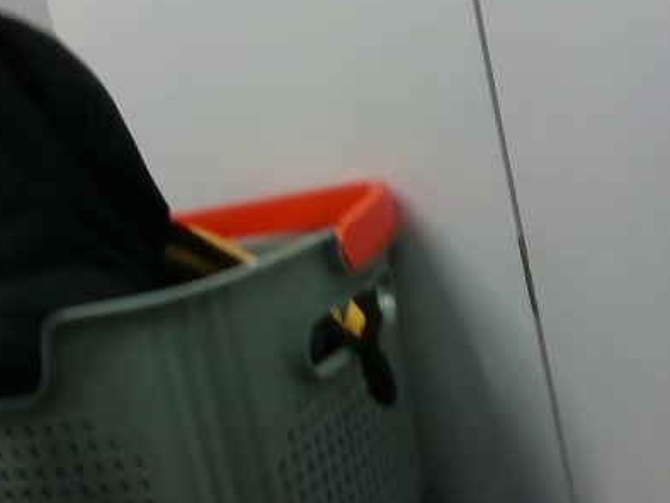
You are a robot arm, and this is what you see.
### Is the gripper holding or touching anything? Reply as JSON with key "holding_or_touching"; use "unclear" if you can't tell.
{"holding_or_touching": "unclear"}

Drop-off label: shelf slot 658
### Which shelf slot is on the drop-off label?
The drop-off label says shelf slot 658.

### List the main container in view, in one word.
Basket

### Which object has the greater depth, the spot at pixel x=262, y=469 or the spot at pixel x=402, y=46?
the spot at pixel x=402, y=46

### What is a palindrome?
A palindrome is a word or phrase that reads the same forwards and backwards.

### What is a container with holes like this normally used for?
Storing or carrying things

